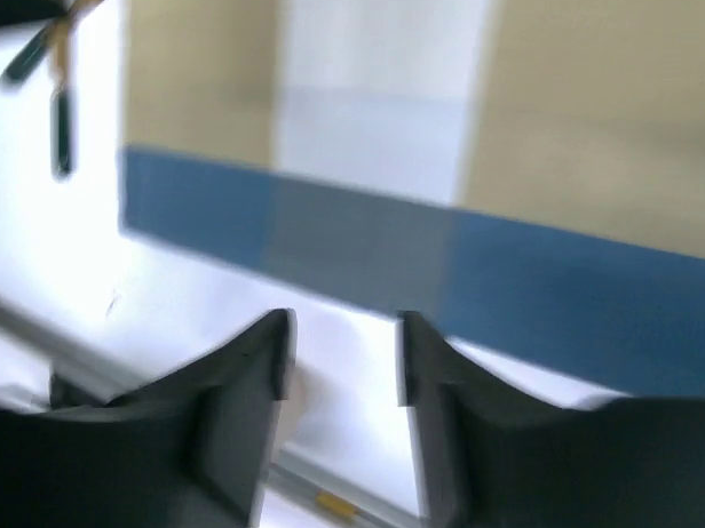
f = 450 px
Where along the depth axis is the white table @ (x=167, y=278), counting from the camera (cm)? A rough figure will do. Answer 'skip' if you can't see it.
Approximately 42 cm.

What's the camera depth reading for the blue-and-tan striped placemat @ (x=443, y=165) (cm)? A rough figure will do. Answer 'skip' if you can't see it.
Approximately 27 cm.

